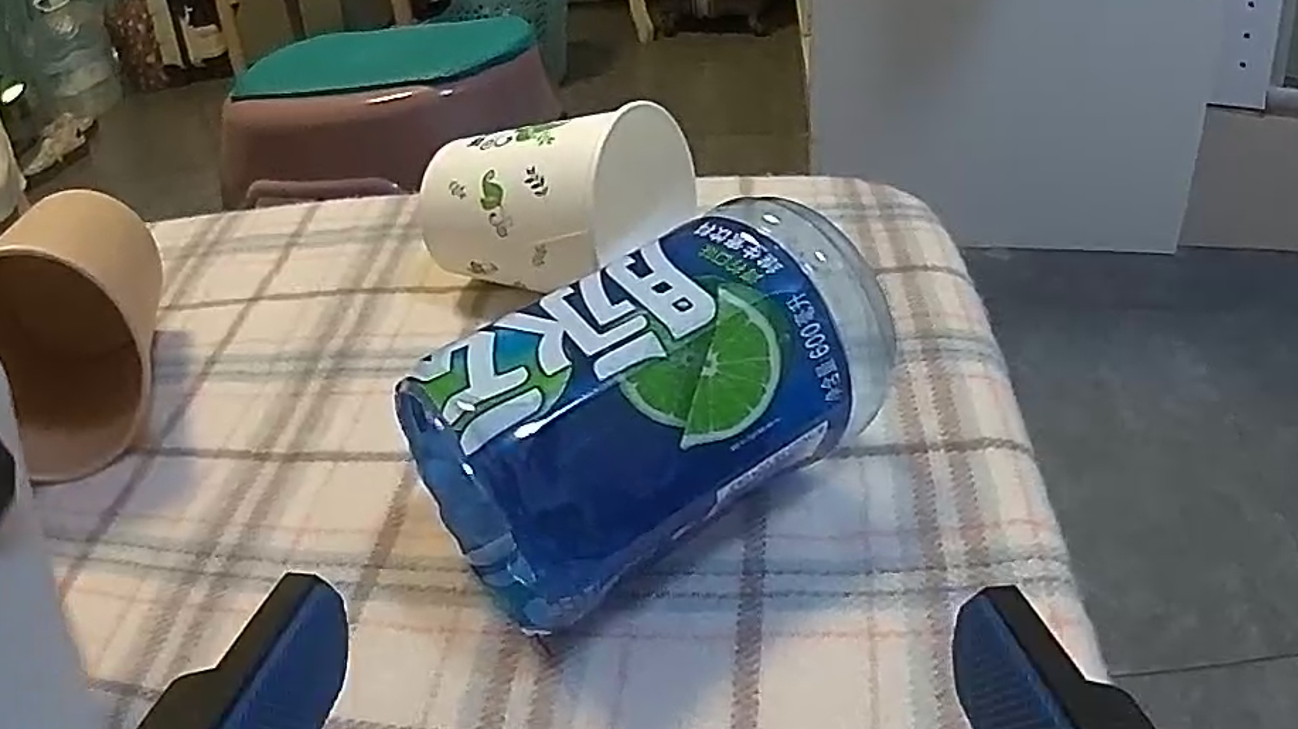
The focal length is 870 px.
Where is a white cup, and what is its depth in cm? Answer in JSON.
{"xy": [531, 208], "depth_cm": 27.3}
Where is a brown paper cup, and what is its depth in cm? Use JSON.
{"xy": [60, 290], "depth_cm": 29.7}
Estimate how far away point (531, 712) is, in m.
0.181
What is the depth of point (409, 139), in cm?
70.6
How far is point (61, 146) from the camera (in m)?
2.082
